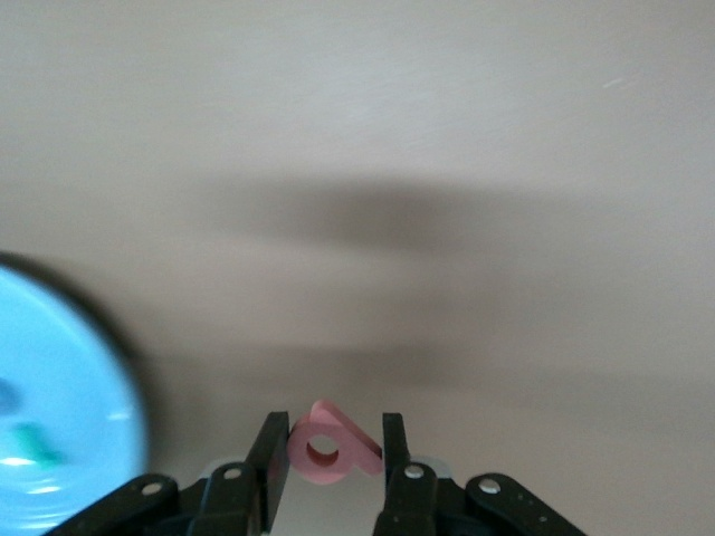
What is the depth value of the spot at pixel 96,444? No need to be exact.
about 256 mm
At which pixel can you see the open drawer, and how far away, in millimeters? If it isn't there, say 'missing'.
missing
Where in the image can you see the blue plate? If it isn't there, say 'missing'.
62,430
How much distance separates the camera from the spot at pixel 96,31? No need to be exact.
about 204 mm
